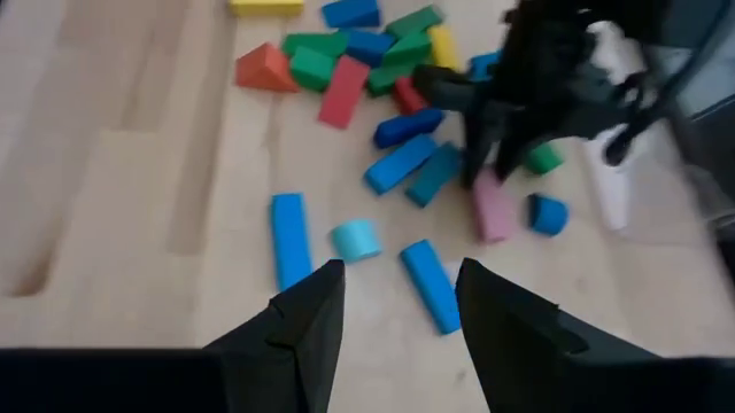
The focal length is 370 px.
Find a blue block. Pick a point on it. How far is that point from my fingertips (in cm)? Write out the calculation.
Where the fingertips would meet: pixel (407, 271), depth ≈ 10.9 cm
Blue block: pixel (422, 263), depth ≈ 30.4 cm
Forward = object depth − fingertip depth = 30.4 − 10.9 = 19.5 cm
Right of the fingertips ≈ 3.0 cm
Down from the fingertips ≈ 2.6 cm
Total distance = √(forward² + right² + down²) = √(19.5² + 3.0² + 2.6²) = 19.9 cm
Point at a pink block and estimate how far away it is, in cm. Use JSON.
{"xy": [494, 208], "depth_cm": 34.7}
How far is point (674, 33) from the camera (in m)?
0.204
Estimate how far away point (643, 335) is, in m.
0.349
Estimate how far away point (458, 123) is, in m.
0.392
